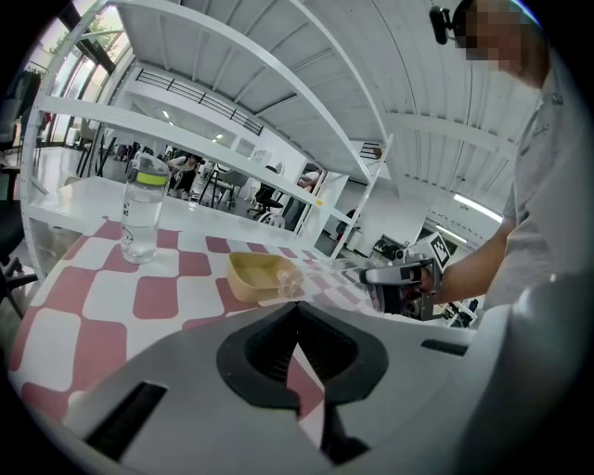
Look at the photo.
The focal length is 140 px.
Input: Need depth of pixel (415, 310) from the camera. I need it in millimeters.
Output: About 181 mm
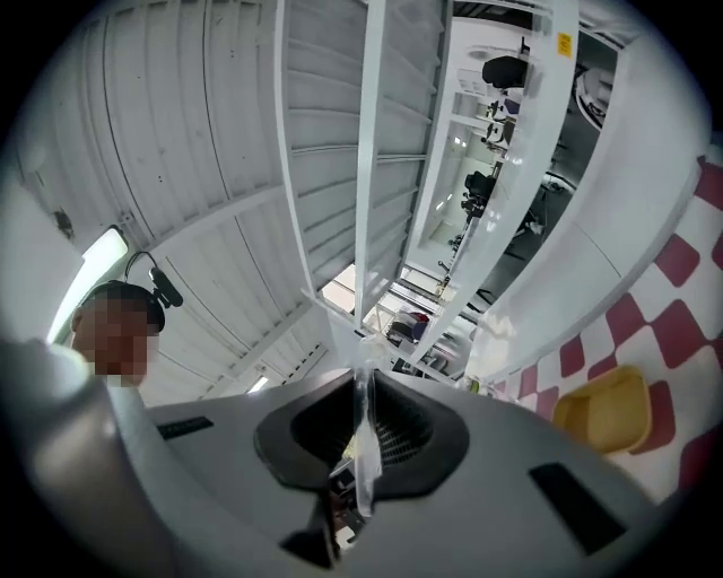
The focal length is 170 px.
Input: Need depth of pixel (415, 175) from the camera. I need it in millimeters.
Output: About 804 mm
